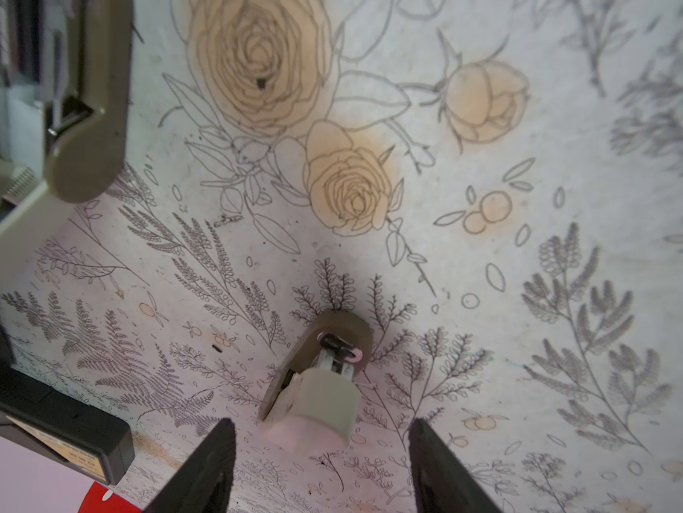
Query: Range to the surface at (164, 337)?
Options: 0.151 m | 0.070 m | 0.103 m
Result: 0.151 m
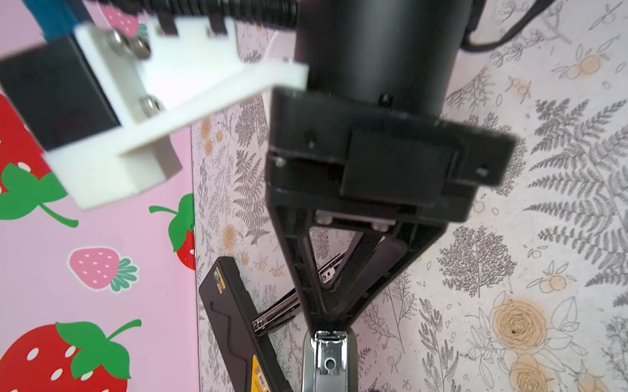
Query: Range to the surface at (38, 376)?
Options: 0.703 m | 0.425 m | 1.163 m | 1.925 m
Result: 0.425 m
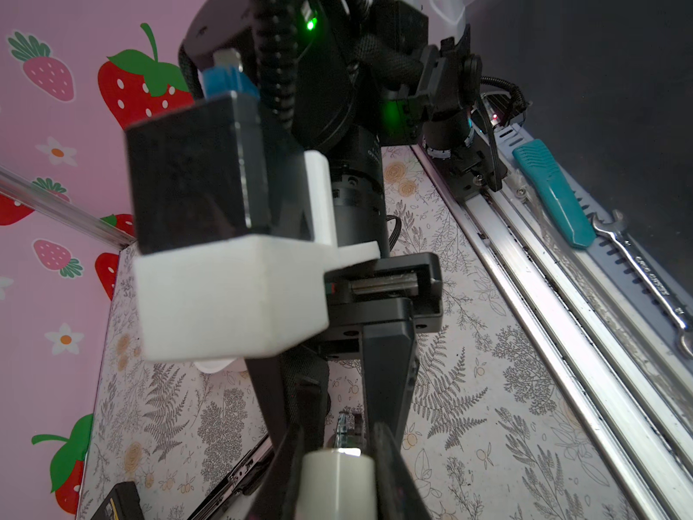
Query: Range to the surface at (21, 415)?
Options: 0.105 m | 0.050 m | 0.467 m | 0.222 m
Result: 0.467 m
